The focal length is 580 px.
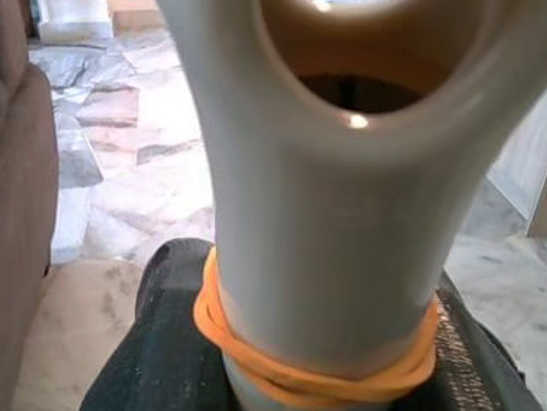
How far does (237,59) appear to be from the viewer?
6.2 centimetres

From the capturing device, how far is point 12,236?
2.720 ft

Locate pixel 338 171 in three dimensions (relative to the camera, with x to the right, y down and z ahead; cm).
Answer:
(0.7, -0.4, 6.4)

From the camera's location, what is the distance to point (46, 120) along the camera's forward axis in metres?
1.08

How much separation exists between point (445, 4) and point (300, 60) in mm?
18

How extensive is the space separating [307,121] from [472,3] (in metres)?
0.02

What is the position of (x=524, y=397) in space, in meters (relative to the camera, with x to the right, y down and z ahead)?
(0.033, 0.025, 0.076)

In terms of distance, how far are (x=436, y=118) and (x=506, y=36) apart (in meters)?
0.01

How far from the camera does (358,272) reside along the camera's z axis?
0.237ft

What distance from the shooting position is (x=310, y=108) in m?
0.06

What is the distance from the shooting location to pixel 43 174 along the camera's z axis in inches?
40.56

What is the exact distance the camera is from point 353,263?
0.07m

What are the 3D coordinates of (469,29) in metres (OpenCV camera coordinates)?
(0.022, -0.020, 0.066)

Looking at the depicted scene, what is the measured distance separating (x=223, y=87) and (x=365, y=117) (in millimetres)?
16

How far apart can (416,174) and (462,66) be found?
1.3 centimetres

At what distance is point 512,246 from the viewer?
4.671 ft

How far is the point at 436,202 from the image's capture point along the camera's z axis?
0.07 m
